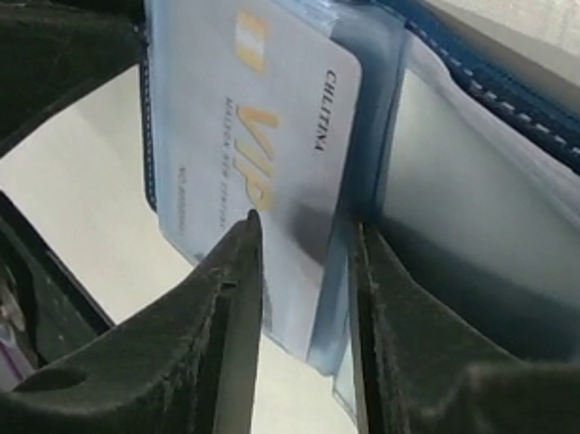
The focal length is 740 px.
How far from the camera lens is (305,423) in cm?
22.0

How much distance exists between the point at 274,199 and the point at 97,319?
0.786ft

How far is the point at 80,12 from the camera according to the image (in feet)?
0.531

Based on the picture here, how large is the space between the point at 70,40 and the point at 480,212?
9.6 cm

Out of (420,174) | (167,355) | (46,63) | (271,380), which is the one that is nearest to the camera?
(167,355)

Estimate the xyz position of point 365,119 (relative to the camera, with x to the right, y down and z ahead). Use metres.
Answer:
(0.013, -0.017, 0.129)

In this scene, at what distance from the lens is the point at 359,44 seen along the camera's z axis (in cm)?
12.1

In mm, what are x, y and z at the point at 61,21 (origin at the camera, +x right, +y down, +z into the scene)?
(-49, -42, 157)

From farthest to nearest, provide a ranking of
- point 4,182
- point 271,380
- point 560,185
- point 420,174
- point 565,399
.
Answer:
point 4,182, point 271,380, point 420,174, point 560,185, point 565,399

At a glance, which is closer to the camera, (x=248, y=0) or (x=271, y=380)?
(x=248, y=0)

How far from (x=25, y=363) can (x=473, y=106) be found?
0.460 meters

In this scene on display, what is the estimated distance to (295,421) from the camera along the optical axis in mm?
225

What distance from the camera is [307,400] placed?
213mm

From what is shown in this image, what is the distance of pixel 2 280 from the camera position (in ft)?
1.413

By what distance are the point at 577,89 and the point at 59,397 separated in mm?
77

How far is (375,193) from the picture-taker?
0.462ft

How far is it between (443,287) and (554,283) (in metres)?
0.024

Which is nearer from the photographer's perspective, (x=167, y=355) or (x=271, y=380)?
(x=167, y=355)

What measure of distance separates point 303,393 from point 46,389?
0.474 feet

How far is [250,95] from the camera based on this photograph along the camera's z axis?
0.490 feet

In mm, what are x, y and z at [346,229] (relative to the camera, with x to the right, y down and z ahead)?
(11, 2, 147)

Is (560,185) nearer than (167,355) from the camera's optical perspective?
No

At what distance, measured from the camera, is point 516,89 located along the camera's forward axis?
0.105 metres
